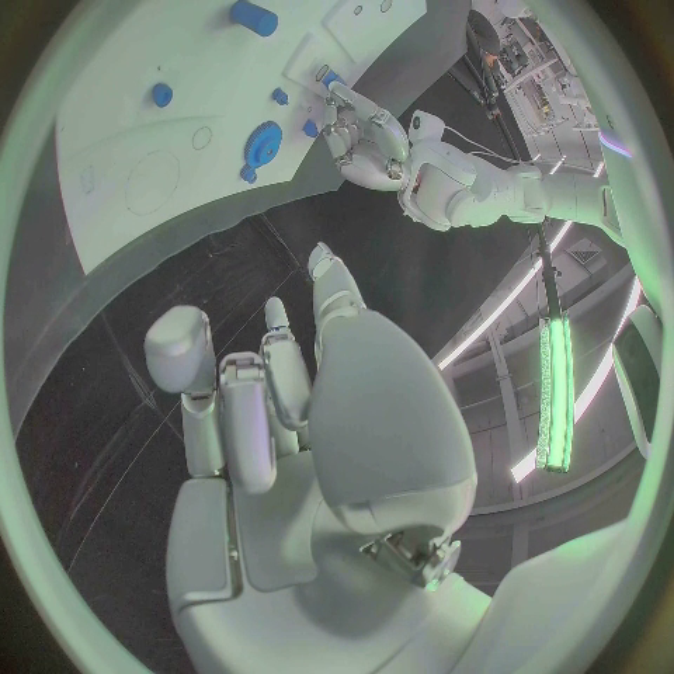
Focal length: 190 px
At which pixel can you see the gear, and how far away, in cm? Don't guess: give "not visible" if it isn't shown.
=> x=261, y=145, 19.3 cm
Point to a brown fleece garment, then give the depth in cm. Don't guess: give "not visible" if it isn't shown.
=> not visible
